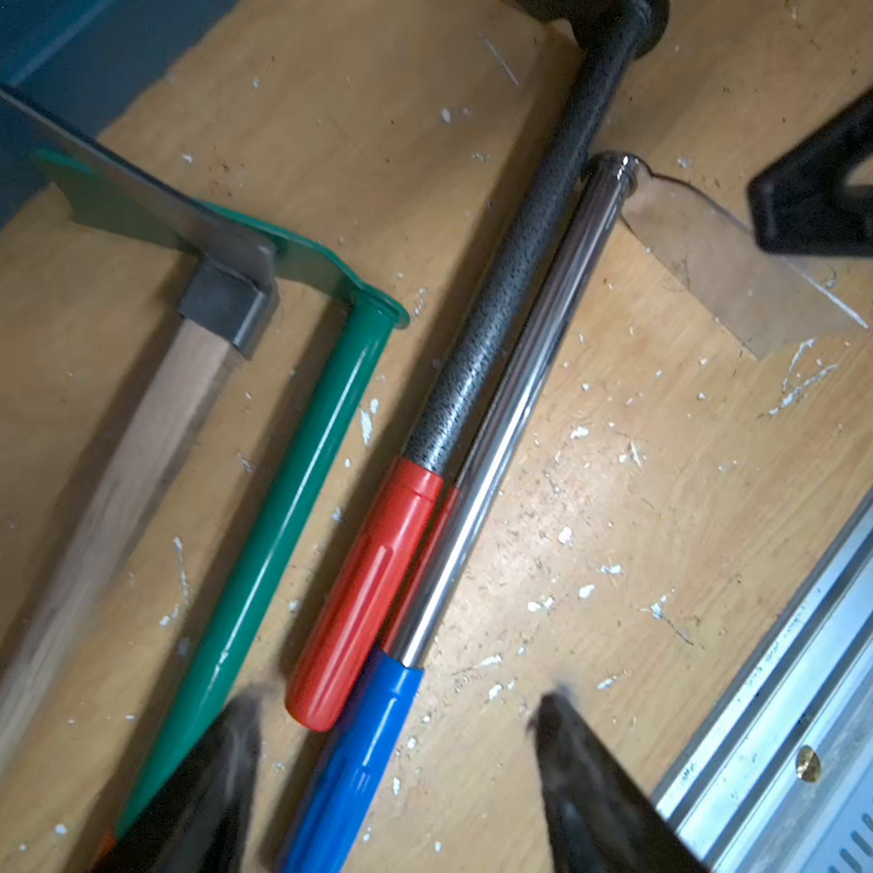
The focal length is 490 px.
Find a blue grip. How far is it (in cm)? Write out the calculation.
Pixel: (363, 740)
Edges: (321, 756), (381, 780)
Span in pixels = sqrt((381 - 321)^2 + (780 - 756)^2) = 65 px
True span: about 2.7 cm
Depth = focal length * true span / span in pixels = 490 * 2.7 / 65 = 20.4 cm
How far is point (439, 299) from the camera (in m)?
0.24
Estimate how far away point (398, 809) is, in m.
0.23
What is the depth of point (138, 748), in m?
0.21
